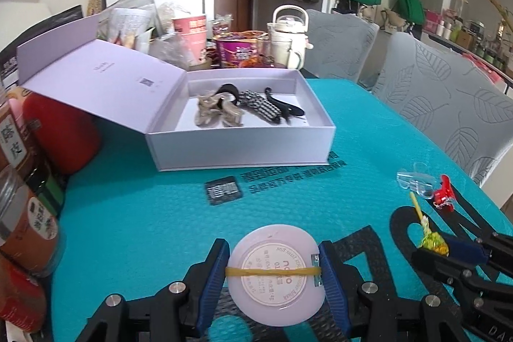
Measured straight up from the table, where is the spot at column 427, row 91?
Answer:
0.056 m.
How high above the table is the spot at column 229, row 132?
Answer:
0.050 m.
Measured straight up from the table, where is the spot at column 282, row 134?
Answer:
0.045 m.
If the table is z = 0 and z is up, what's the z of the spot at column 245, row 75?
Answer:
0.041 m.
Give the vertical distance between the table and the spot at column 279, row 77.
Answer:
0.037 m.
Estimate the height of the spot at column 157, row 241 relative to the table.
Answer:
0.000 m.
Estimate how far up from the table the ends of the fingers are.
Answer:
0.066 m.
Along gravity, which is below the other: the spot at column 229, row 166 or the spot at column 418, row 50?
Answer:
The spot at column 229, row 166.
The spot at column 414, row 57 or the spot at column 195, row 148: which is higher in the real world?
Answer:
The spot at column 414, row 57.
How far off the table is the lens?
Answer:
0.185 m.
